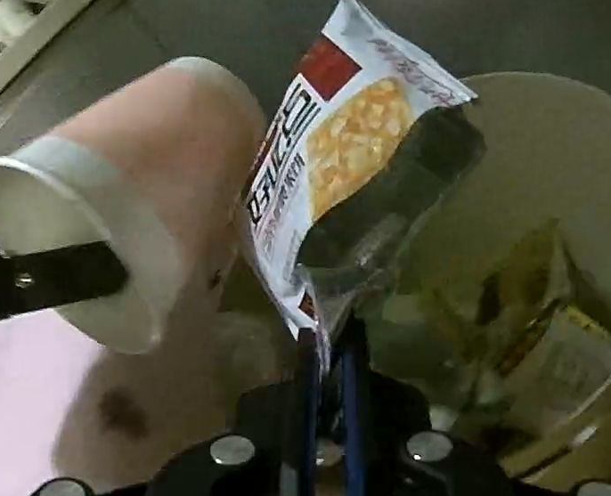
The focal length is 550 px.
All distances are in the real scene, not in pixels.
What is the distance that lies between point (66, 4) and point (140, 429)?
0.765m

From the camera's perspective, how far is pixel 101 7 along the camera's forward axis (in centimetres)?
77.5

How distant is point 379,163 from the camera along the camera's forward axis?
10.7 cm

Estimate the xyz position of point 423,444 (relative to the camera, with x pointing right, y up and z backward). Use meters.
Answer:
(0.018, -0.031, -0.081)

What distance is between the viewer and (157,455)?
18.0cm

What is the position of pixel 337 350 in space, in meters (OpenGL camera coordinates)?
(0.007, -0.022, -0.114)

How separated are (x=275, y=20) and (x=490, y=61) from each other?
26.1cm

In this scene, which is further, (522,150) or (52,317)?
(52,317)

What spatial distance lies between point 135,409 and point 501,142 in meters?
0.201

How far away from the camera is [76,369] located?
0.237 metres

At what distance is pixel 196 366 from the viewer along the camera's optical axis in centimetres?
20.5

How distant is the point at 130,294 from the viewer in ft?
0.551

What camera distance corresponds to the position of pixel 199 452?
8.0 cm

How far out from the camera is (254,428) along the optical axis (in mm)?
91

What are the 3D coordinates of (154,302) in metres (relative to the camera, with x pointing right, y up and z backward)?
(-0.046, -0.017, -0.162)

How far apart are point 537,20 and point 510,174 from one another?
14.7cm

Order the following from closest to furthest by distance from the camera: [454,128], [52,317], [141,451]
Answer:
[454,128]
[141,451]
[52,317]

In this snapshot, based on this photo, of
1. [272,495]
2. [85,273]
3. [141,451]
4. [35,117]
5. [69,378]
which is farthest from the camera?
[35,117]

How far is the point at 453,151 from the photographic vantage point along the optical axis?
10.8 centimetres

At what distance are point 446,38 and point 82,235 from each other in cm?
34.0

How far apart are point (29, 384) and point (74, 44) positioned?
26.71 inches

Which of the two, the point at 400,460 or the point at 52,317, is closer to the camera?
the point at 400,460

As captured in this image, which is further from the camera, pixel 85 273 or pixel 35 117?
pixel 35 117
